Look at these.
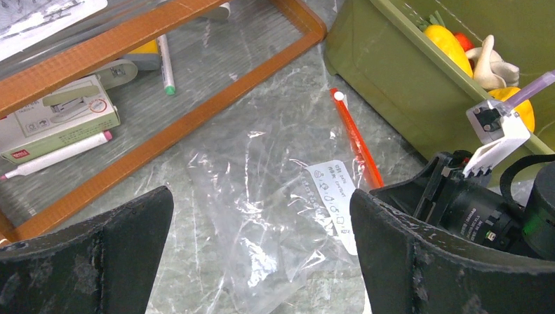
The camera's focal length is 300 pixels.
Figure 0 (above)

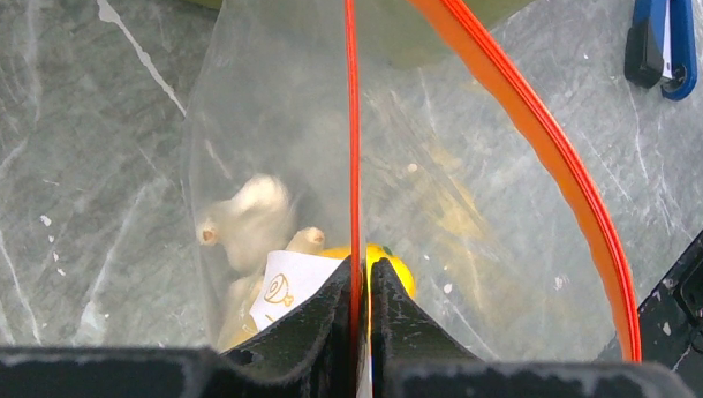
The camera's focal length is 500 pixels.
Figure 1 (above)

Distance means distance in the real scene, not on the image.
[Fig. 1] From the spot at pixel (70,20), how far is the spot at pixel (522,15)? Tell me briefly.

About 35.0 centimetres.

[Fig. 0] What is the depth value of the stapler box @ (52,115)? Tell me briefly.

The camera is 30.8 centimetres from the stapler box @ (52,115).

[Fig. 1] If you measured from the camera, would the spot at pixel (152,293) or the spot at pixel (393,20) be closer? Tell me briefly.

The spot at pixel (152,293) is closer to the camera.

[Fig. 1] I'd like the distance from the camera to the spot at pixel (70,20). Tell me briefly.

The camera is 31.6 centimetres from the spot at pixel (70,20).

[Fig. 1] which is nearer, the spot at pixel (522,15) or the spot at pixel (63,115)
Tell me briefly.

The spot at pixel (63,115), by the look of it.

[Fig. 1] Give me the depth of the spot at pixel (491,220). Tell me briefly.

Around 38.9 centimetres.

